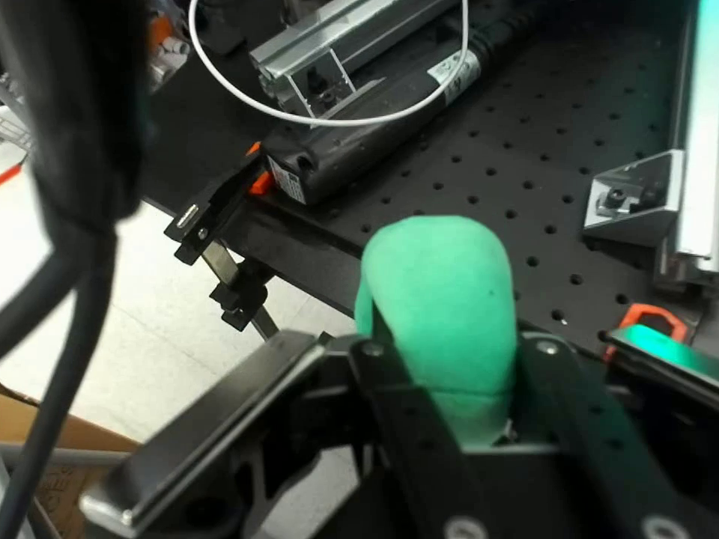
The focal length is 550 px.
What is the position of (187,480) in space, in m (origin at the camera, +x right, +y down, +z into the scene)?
(-0.027, 0.034, 0.086)

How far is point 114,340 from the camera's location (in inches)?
49.18

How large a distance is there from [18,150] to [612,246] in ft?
5.924

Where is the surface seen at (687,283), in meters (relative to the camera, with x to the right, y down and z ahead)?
(0.171, 0.007, 0.294)

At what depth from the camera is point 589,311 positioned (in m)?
0.313

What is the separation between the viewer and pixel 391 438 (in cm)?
9.1

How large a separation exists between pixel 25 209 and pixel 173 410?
81.4 cm

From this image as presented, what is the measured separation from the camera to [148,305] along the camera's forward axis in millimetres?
1282

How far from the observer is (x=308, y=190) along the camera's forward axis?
13.88 inches

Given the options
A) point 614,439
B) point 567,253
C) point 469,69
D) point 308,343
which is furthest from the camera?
point 469,69

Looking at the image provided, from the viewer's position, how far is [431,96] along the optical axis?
365 millimetres

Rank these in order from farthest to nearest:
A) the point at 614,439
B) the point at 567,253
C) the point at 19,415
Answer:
the point at 19,415 > the point at 567,253 > the point at 614,439

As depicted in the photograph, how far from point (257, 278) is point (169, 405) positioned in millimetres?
837

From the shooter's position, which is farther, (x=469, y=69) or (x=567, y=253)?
(x=469, y=69)

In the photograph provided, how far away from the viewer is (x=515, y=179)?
365 millimetres

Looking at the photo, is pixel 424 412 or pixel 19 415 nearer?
pixel 424 412

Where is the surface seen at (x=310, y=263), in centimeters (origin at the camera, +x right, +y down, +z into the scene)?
(-3.4, -0.4, 37.4)

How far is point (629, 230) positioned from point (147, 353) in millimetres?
1122

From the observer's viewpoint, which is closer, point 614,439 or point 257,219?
point 614,439

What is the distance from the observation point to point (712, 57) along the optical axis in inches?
13.05

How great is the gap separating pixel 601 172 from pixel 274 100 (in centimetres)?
25.5

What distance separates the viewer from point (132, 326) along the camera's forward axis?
4.130 feet

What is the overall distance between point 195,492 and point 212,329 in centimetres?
118.2
